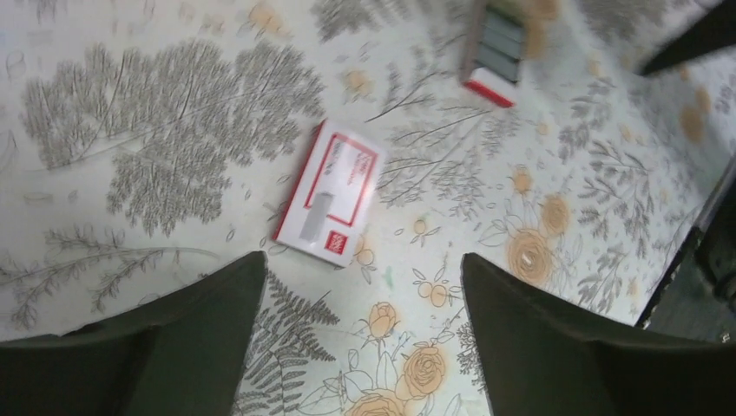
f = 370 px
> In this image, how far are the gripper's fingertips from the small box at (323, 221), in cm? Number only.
4.5
